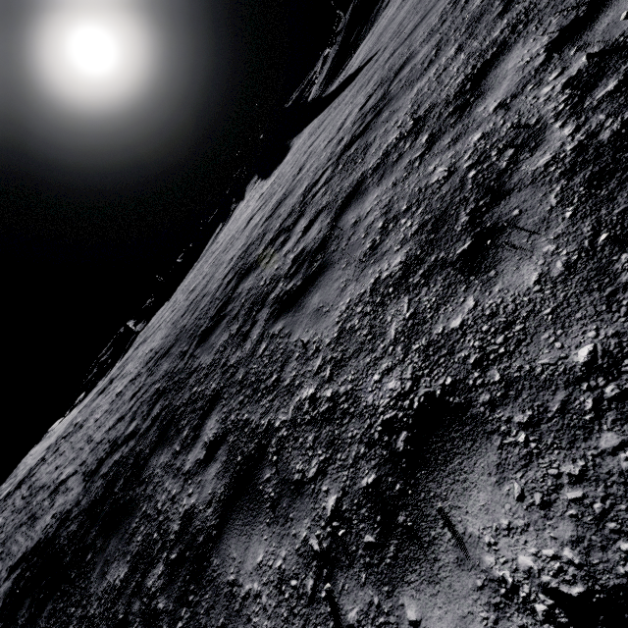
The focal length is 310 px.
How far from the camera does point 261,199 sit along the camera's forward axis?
1479cm

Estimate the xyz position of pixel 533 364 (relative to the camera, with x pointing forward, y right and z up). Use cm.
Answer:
(160, 112, -26)

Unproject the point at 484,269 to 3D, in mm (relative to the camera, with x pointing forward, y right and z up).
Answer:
(2154, 1168, 306)

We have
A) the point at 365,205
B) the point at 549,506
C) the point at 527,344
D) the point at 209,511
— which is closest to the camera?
the point at 549,506

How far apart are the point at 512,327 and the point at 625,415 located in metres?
0.64

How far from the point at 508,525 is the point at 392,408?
0.91m

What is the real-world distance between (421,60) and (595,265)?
617 centimetres

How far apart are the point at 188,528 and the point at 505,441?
12.3 feet

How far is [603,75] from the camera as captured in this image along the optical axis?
7.20 feet

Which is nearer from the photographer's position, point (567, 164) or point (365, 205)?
point (567, 164)

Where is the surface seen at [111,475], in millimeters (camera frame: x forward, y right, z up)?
(7918, -5110, -4070)

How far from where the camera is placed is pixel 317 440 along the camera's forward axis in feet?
8.72

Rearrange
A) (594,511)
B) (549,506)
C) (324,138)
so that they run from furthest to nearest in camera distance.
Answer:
(324,138) > (549,506) > (594,511)

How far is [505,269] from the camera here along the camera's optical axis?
2018mm

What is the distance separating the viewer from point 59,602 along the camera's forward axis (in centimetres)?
601

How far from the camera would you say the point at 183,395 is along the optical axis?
6742 millimetres

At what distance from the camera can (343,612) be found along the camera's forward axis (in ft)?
5.79

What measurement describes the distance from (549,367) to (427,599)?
4.09 ft

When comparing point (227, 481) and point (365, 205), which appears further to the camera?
point (365, 205)

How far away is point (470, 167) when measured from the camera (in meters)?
2.88

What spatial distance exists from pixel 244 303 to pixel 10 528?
17.7m

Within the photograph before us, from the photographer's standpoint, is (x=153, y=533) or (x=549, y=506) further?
(x=153, y=533)

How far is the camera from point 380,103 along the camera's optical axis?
6.54 metres
